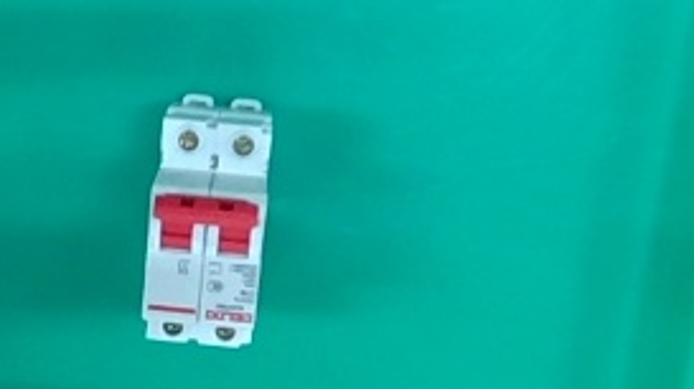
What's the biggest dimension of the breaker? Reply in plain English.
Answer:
Measured along its longest side, the breaker is about 75mm.
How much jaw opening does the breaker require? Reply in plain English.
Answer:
In reality, the breaker is 33mm wide.
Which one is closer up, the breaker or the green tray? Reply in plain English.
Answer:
Between the breaker and the green tray, the lens is nearest to the breaker.
